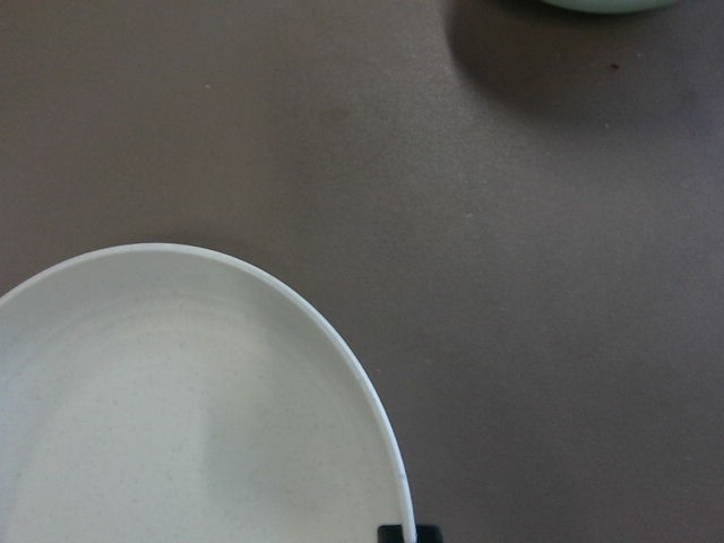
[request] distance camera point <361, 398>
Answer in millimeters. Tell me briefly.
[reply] From the viewpoint of this photo, point <361, 398> is 179 mm away.
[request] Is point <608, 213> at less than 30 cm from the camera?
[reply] Yes.
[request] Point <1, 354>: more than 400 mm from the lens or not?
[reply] No.
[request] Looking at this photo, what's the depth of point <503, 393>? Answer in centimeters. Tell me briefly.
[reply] The camera sees point <503, 393> at a depth of 18.0 cm.
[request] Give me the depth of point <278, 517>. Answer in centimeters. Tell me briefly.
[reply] In camera coordinates, point <278, 517> has a depth of 18.1 cm.
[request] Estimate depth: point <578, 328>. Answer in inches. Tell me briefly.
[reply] The range from the camera to point <578, 328> is 7.1 in.
